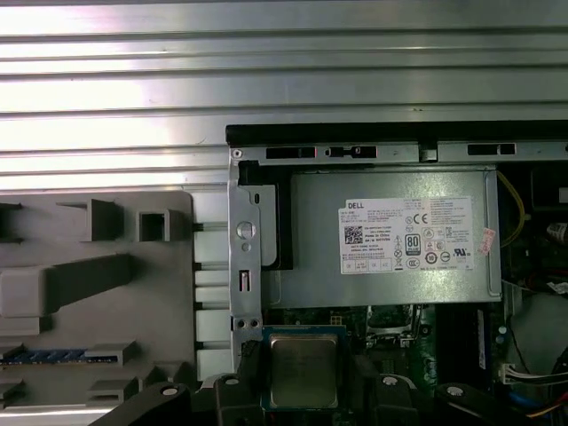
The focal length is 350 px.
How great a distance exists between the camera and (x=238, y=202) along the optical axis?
187 millimetres

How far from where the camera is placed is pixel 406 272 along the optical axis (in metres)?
0.201

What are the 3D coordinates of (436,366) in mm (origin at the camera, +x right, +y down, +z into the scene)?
(148, 144, 337)

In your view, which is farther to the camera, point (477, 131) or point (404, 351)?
point (404, 351)

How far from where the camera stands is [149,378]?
31.7 cm

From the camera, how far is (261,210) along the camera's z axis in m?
0.188

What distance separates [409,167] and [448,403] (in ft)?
0.430

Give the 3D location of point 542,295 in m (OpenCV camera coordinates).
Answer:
(0.264, 0.079, 0.353)

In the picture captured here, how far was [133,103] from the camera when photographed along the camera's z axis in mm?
361

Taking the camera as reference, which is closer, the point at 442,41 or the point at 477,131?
the point at 477,131

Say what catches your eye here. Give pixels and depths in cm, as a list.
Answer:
- cpu (302, 369): 15.1 cm
- power supply (390, 234): 20.1 cm

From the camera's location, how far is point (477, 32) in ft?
1.200

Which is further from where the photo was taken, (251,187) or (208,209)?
(208,209)

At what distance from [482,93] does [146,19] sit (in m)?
0.358

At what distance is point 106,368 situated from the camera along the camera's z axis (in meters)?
0.343

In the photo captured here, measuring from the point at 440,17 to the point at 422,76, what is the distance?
6.7cm

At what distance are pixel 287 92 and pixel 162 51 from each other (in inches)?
5.36

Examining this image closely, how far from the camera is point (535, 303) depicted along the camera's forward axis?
35.3cm
